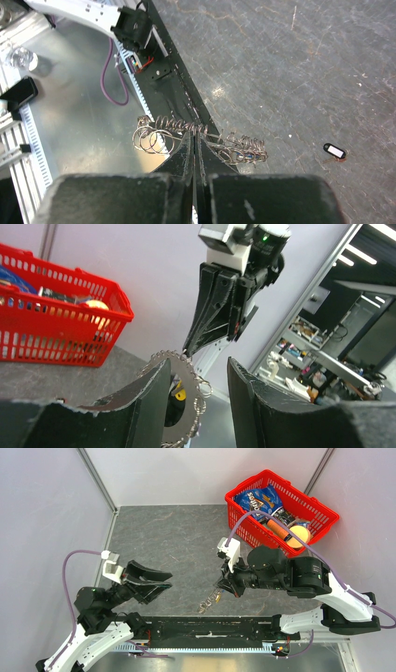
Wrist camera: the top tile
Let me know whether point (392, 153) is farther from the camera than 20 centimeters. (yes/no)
yes
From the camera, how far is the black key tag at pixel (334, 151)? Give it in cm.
46.0 centimeters
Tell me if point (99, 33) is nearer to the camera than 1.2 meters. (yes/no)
yes
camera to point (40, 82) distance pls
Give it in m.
0.635 meters
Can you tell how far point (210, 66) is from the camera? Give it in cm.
54.6 centimeters
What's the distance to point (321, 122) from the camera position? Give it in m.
0.478 meters
